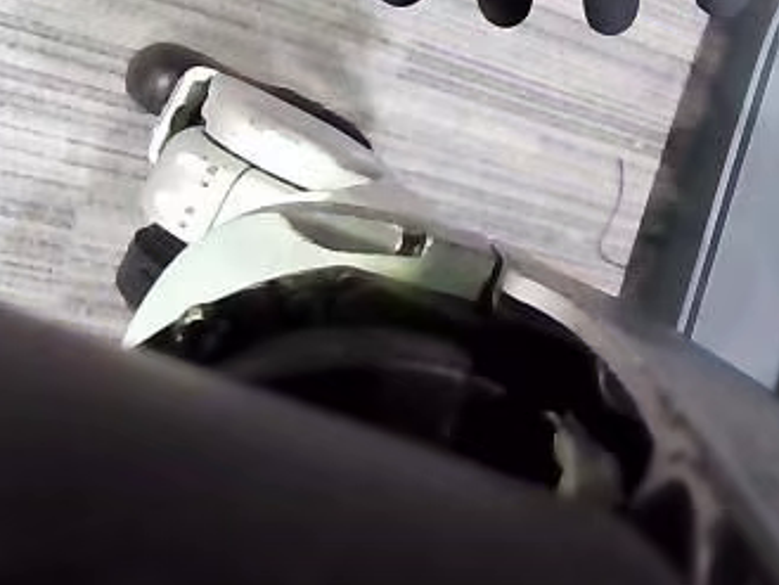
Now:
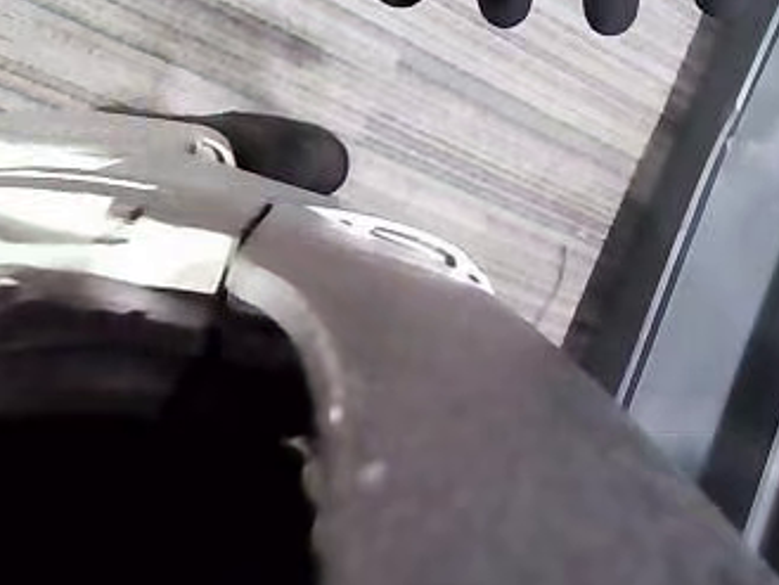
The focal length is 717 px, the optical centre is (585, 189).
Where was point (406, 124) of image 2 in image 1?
[445, 51]
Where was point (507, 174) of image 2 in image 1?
[555, 91]
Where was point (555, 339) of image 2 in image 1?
[623, 253]
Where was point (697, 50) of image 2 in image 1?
out of view
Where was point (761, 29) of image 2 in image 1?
out of view
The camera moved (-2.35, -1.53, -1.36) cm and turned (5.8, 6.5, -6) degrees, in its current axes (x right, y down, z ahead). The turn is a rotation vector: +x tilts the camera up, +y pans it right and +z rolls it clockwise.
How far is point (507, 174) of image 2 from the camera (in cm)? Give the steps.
Same point in image 1: (555, 91)
Lens distortion: small
Without the rotation = (555, 91) rotated by (-5.8, -6.5, 6) degrees = (480, 157)
Parallax in x = 480 - 507 = -27 px
Pixels from centre = 480 - 585 = -105 px
Depth = (focal length * move right - pixels from centre * move ahead) / parallax = (717 * (-2.35) - (-105) * (-1.36)) / (-27) = (-1684.95 - 142.8) / (-27) = -1827.75 / (-27) = 67.7 cm
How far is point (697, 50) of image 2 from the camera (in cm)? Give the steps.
Same point in image 1: out of view, so can't triangulate
Depth by eye: about 74.4 cm
